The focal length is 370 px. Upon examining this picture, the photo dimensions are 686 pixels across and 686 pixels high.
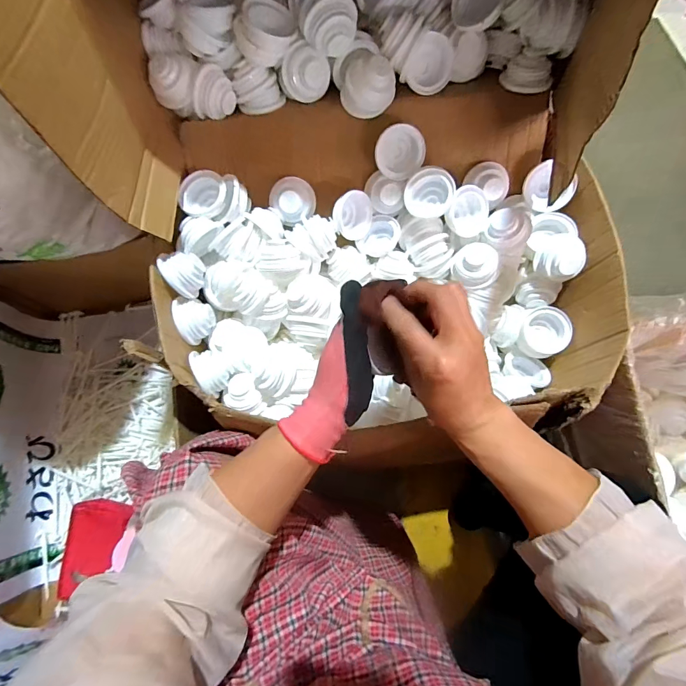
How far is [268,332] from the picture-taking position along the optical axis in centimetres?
59.0

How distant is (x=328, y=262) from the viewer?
60.7cm

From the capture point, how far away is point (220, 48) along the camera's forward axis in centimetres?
53.7

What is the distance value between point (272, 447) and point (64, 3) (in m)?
0.501

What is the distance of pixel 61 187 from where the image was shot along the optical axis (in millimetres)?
515

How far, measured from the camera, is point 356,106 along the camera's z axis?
21.01 inches

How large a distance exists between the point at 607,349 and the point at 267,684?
21.30 inches

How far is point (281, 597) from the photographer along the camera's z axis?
381 millimetres

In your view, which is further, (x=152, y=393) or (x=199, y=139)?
(x=152, y=393)

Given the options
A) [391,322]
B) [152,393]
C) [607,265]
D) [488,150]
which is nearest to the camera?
[391,322]

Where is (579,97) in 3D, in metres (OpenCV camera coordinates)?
(0.282, -0.293, 0.446)

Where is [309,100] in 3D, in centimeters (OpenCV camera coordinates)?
(-5.0, -36.6, 56.3)

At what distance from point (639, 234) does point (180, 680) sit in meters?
1.312

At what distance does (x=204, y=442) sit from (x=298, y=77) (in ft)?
1.710

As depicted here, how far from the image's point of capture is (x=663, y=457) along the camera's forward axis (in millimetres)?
735

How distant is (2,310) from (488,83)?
38.47 inches

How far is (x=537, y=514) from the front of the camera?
0.975 ft

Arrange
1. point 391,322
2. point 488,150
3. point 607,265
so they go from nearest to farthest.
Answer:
point 391,322 < point 607,265 < point 488,150

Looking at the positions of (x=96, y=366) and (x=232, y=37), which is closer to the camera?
(x=232, y=37)

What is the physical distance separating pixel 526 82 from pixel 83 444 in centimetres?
103.3

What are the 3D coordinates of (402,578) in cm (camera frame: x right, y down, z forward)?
(9.2, 36.4, 57.6)

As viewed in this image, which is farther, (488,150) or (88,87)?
(488,150)

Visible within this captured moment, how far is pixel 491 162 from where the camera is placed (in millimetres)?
585
